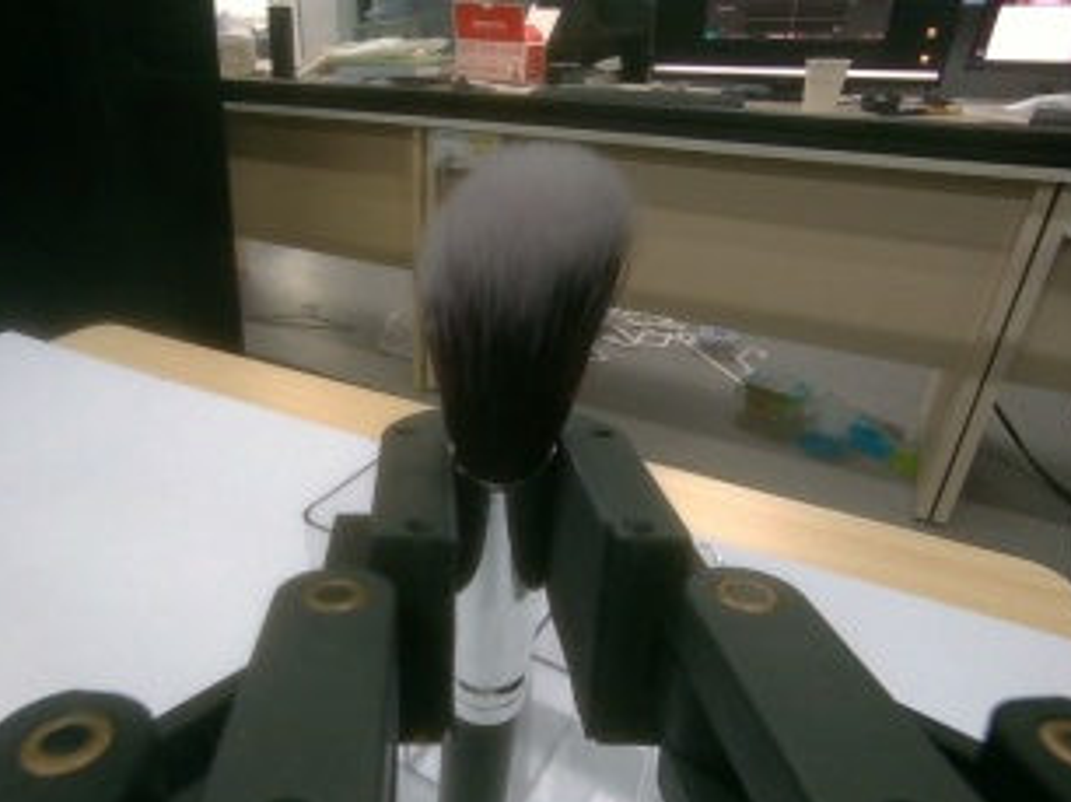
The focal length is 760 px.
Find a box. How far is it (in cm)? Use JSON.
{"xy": [505, 57], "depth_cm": 179.4}
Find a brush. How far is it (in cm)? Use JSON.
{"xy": [523, 260], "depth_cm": 5.8}
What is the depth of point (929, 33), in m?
1.471
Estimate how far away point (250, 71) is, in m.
1.877
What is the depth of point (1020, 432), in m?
1.704
